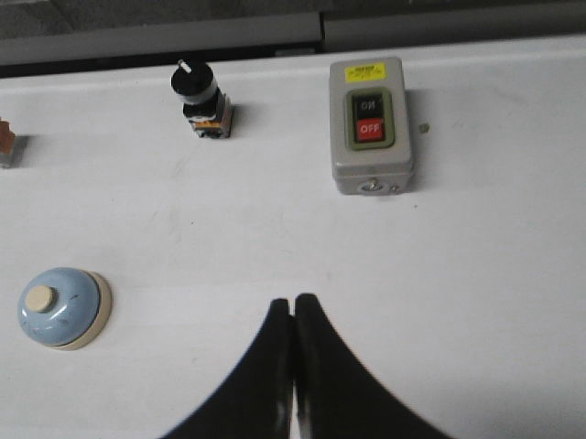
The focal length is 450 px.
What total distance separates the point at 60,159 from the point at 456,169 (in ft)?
1.156

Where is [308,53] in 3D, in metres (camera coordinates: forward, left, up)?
(0.437, -0.017, 0.150)

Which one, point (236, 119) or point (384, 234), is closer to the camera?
point (384, 234)

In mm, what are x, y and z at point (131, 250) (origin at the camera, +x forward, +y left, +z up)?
(374, 131, -34)

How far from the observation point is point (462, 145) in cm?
36.9

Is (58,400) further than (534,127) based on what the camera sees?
No

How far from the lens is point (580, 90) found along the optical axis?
37.6cm

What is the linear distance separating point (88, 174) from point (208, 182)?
0.115 meters

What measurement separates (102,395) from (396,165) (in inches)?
10.56

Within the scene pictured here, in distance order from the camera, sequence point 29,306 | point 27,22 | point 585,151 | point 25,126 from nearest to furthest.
point 29,306 → point 585,151 → point 27,22 → point 25,126

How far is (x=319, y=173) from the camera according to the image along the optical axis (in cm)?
37.9

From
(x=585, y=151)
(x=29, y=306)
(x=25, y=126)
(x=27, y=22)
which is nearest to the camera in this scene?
(x=29, y=306)

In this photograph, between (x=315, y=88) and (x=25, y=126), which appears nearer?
(x=315, y=88)

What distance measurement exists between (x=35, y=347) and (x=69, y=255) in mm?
75

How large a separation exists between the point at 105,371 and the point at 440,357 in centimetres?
24.0

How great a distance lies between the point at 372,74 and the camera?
1.147ft

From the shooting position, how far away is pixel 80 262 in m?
0.376

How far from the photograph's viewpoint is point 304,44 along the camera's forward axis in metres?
0.435

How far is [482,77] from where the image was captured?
394mm

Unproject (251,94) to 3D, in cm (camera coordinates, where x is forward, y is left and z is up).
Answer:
(42.5, 3.7, 10.8)

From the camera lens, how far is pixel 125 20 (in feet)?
1.306

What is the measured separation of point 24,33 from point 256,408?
0.467 m

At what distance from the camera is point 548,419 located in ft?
0.924
